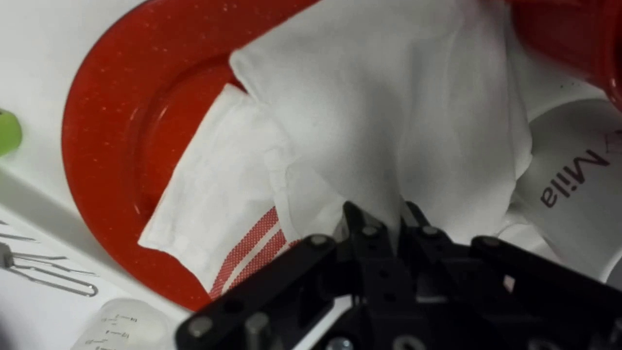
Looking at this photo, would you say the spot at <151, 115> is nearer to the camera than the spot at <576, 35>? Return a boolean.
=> false
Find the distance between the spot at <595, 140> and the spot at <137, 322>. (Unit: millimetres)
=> roughly 348 mm
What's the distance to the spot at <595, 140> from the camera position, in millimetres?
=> roughly 173 mm
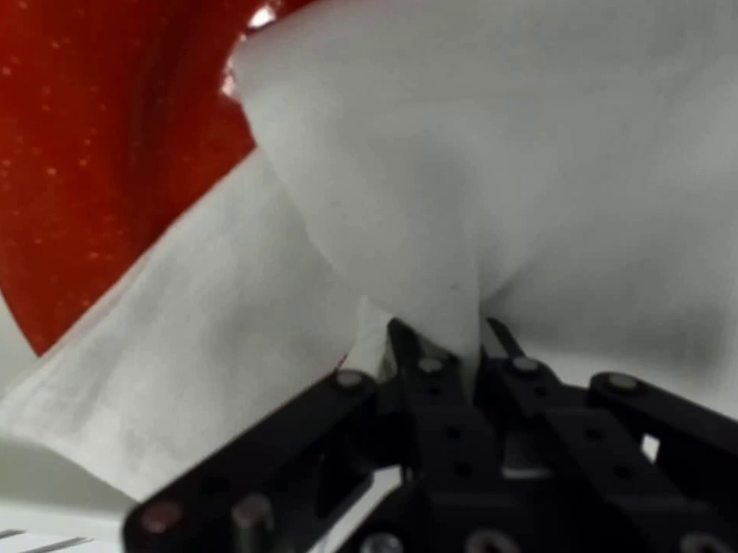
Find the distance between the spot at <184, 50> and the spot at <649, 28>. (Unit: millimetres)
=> roughly 121 mm
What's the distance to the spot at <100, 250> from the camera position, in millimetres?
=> roughly 151 mm
